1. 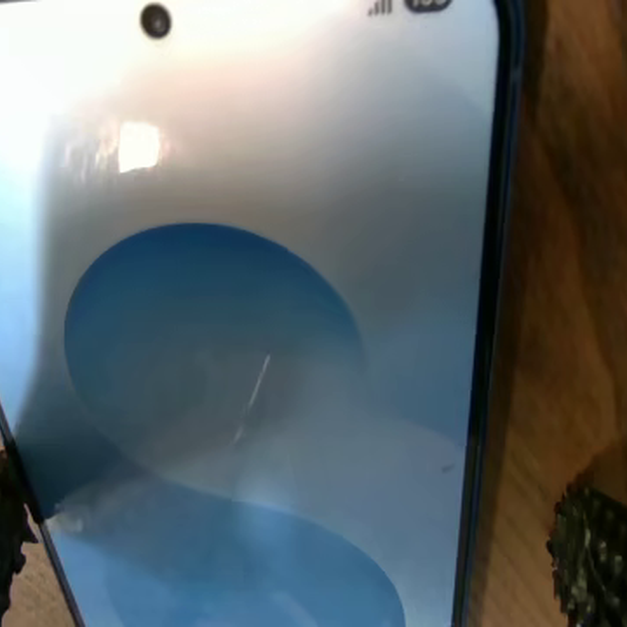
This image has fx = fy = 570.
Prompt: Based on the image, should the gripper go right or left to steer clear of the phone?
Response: right

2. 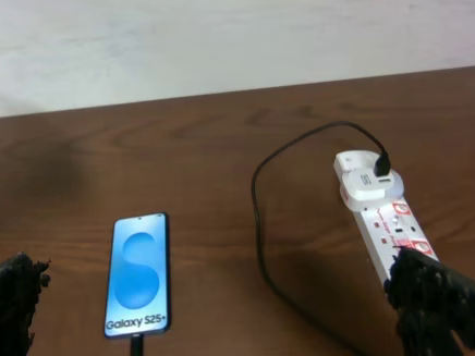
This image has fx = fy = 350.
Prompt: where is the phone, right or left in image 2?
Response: left

